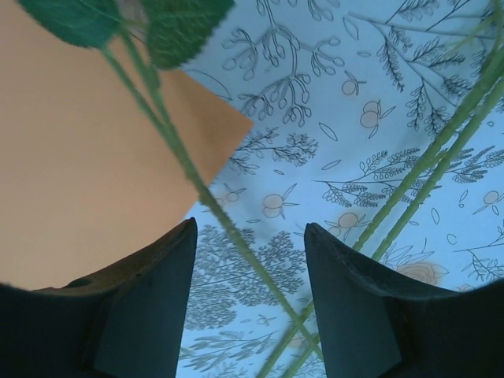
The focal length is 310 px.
sideways offset of the green stem at (x=485, y=108) from fingertips - right by 5 inches
sideways offset of the orange paper at (x=93, y=184) from fingertips - left by 3 inches
the orange paper at (x=93, y=184) depth estimate - 6 inches
